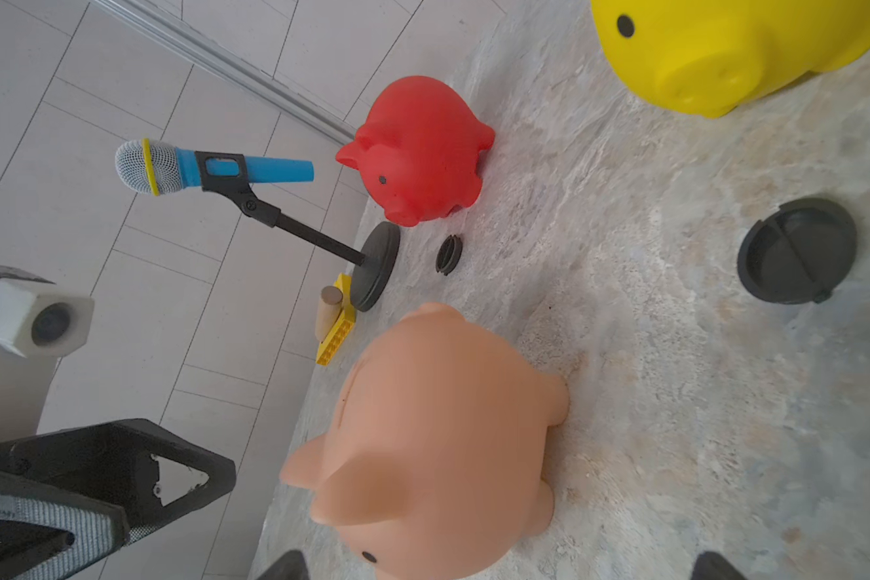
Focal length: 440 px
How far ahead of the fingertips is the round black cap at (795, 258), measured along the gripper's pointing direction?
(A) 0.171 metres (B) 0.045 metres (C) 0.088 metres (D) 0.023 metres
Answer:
(C)
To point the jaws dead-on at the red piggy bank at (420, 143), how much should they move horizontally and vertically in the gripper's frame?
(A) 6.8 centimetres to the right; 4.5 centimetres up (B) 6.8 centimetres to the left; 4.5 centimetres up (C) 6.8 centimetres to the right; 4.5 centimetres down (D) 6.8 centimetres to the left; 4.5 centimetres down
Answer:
(B)
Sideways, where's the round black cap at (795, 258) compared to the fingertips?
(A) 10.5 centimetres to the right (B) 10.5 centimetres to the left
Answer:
(A)
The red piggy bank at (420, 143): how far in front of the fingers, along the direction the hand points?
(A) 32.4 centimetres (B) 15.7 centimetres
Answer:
(A)
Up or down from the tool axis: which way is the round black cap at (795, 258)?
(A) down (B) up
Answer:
(B)
